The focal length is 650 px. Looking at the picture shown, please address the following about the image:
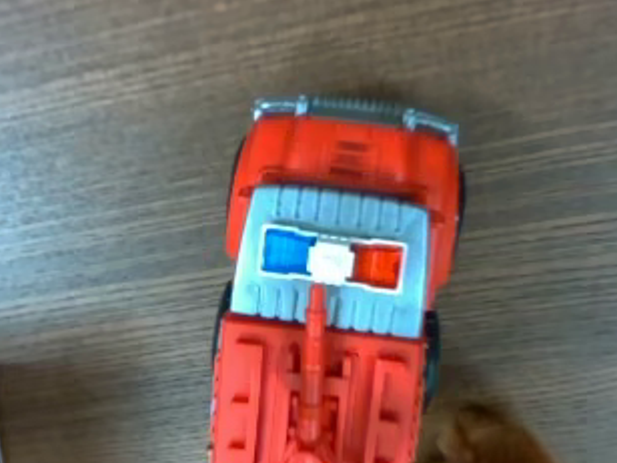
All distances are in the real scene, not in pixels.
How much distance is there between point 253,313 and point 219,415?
25mm

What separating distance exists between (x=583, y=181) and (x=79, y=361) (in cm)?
17.2

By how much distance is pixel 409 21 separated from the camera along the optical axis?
0.626 feet

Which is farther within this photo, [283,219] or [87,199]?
[87,199]

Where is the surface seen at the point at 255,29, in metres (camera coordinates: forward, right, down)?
(0.195, -0.016, -0.061)

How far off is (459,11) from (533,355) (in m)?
0.109

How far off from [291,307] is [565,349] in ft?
0.361

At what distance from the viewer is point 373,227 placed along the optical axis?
0.135m

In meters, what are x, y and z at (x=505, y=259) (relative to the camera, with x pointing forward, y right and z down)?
(0.201, 0.062, 0.009)

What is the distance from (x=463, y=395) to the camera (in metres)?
0.210

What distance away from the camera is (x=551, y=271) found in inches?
7.88

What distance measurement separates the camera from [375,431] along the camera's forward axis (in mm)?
141

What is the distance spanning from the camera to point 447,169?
0.513 feet

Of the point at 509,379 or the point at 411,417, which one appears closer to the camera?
the point at 411,417

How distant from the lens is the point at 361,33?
19.3 cm

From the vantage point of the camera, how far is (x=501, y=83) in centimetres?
19.2

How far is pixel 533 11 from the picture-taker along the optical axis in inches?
7.37

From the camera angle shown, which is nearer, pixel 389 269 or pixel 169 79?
pixel 389 269

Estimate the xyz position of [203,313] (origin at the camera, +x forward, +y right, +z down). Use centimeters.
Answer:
(21.3, -3.4, 2.6)

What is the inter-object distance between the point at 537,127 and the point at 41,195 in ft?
0.516
